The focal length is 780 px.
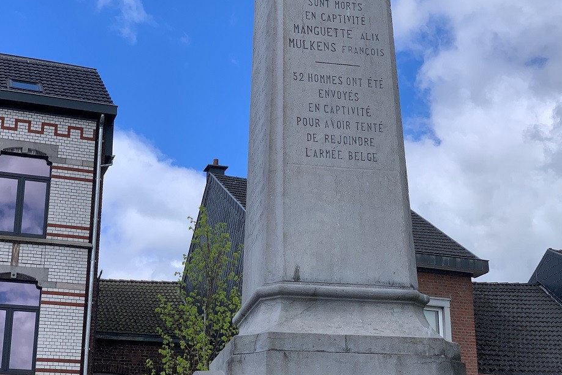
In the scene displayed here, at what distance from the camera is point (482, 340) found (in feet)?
65.4

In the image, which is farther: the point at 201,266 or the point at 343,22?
the point at 201,266

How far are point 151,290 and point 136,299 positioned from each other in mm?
911

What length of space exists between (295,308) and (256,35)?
2.96m

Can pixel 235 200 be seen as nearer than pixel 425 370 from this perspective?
No

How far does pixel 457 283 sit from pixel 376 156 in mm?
13127

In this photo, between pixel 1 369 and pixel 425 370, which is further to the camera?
pixel 1 369

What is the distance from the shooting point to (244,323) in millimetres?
6354

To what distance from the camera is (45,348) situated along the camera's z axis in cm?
1687

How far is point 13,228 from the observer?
1748cm

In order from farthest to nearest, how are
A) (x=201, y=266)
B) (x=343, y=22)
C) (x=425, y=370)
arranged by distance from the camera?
(x=201, y=266)
(x=343, y=22)
(x=425, y=370)

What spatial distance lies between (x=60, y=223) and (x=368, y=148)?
42.0 feet

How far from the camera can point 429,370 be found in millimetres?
5432

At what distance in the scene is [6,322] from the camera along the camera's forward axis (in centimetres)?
1686

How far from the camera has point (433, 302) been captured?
59.6 feet

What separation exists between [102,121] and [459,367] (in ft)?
47.4

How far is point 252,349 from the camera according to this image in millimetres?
5482

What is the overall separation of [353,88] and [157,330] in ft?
52.8

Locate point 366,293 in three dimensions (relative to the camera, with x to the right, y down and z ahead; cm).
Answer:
(64, 79, 580)

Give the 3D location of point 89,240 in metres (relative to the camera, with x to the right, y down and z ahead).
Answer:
(-4.36, 1.20, 17.82)

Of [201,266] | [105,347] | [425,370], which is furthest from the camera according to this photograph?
[105,347]

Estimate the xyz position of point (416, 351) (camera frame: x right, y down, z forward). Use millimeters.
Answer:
(955, 1158, 5494)

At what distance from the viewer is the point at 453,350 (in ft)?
18.4
